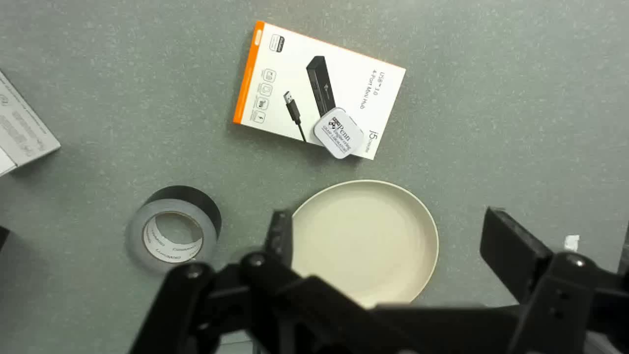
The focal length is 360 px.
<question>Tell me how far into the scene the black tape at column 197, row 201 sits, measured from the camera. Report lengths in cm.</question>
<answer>48.8 cm</answer>
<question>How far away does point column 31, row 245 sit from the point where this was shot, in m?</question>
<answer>0.530 m</answer>
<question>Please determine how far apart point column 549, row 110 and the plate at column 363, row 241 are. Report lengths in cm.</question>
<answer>34.5 cm</answer>
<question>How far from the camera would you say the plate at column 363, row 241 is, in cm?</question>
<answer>58.6 cm</answer>
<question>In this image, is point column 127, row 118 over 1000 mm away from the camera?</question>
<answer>nope</answer>
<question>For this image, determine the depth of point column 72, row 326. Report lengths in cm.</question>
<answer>58.5 cm</answer>
